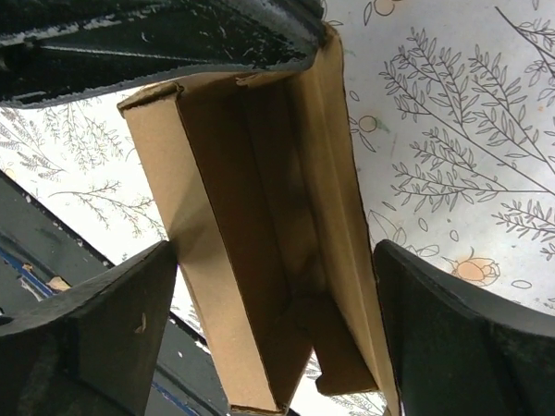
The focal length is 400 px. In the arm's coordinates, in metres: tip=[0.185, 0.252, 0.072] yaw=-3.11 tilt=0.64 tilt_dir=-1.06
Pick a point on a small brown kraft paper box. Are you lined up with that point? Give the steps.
Small brown kraft paper box: pixel (251, 204)
Where the gripper would land if lowered straight down: (302, 213)
Gap right in the image ≈ -0.016 m
Gap up in the image ≈ 0.011 m
Image right, in the arm's axes = (cos(yaw), sin(yaw)) = (cos(-3.11), sin(-3.11)) = (-1.000, -0.032)
Image up, in the arm's axes = (-sin(yaw), cos(yaw)) = (0.032, -1.000)
Move = gap right · image right + gap up · image up = -0.016 · (-1.000, -0.032) + 0.011 · (0.032, -1.000) = (0.016, -0.010) m
Goal = tip + move = (0.185, 0.252) + (0.016, -0.010) = (0.201, 0.242) m
Length of the move = √(0.016² + (-0.010)²) = 0.019 m
Lined up (within 0.02 m)? 0.019 < 0.02, so yes
